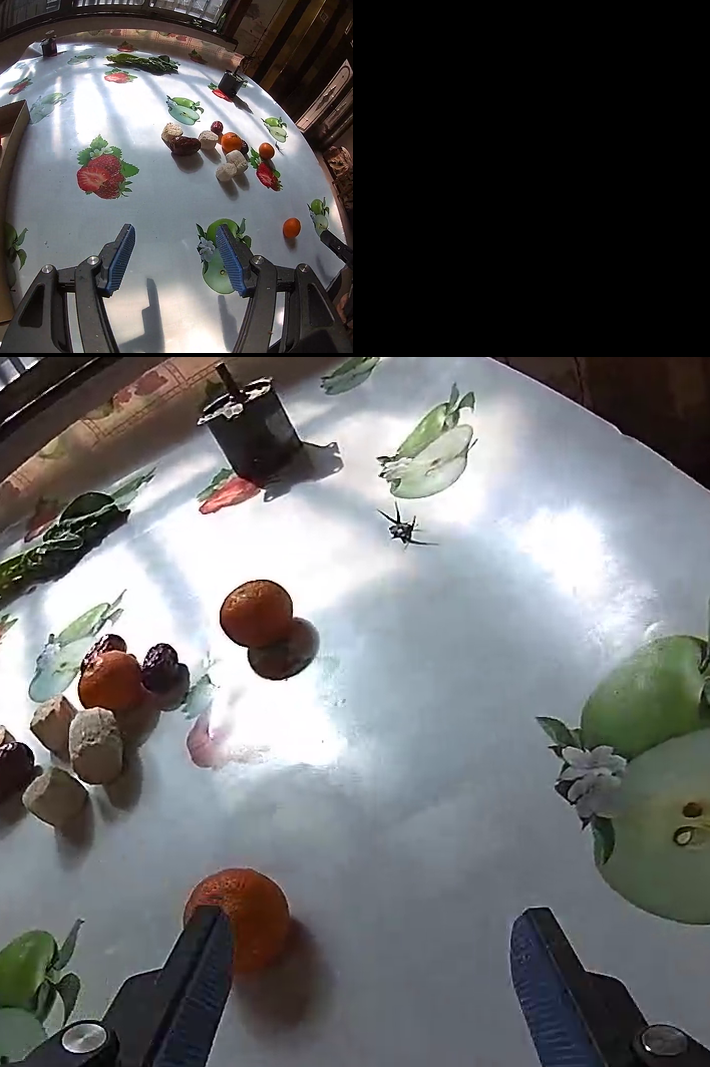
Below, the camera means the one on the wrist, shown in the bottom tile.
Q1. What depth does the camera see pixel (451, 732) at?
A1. 20.5 centimeters

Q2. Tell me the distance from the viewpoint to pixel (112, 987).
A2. 19.2 centimeters

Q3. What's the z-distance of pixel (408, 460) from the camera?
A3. 35.0 centimeters

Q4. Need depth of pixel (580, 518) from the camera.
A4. 22.4 centimeters

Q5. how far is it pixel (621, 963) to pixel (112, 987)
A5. 16.8 centimeters

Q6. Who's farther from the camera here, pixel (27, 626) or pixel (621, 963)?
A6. pixel (27, 626)

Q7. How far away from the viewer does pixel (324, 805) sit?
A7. 20.7 centimeters

